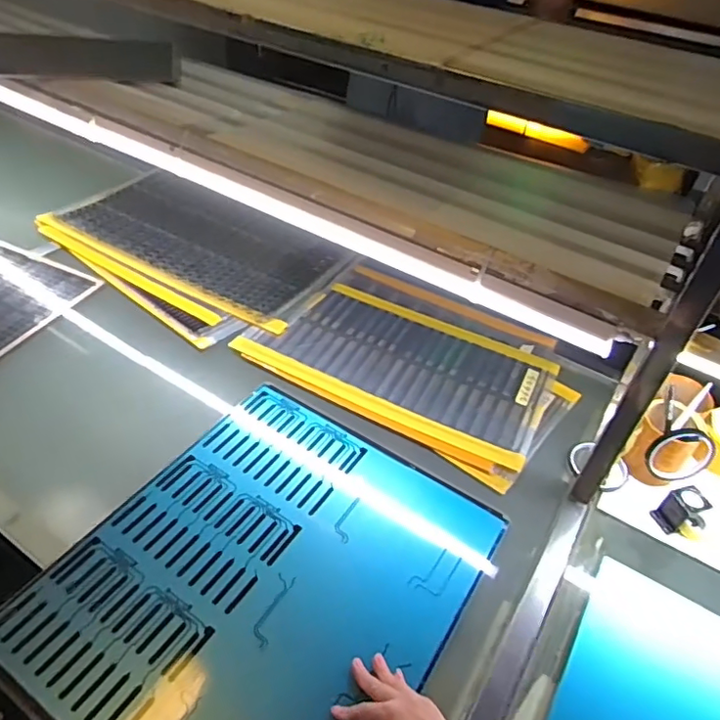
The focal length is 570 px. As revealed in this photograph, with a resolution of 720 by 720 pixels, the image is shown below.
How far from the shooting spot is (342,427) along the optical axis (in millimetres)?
902

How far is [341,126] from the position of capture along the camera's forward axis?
1072 mm

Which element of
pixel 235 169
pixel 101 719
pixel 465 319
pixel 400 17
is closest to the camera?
pixel 101 719

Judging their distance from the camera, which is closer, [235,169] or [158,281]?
[235,169]

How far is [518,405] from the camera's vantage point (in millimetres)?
963

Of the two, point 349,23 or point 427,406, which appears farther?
point 427,406

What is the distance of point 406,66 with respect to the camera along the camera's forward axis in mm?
632

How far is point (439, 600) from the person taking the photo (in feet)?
2.304

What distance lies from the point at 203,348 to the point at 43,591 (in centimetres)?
45.9

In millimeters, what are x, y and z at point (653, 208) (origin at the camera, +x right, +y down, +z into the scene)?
(424, -218, 824)

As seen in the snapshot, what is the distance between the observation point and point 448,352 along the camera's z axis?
1.051 meters

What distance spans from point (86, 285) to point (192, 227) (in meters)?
0.278

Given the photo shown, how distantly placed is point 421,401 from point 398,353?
0.401ft

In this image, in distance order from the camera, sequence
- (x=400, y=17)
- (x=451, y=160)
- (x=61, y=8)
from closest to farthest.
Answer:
1. (x=400, y=17)
2. (x=451, y=160)
3. (x=61, y=8)

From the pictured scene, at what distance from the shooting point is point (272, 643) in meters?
0.646

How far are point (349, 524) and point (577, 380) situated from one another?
52.8 centimetres

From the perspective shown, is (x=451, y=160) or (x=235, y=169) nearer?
(x=235, y=169)

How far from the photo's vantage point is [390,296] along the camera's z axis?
1.173 metres

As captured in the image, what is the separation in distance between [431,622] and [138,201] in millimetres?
1155

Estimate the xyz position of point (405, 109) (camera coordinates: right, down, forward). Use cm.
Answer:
(12.6, -69.2, 157.7)

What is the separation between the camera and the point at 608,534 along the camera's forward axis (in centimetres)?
79.7

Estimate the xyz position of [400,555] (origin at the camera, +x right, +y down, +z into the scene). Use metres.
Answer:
(0.053, 0.256, 0.750)

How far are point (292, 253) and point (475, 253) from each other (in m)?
0.639
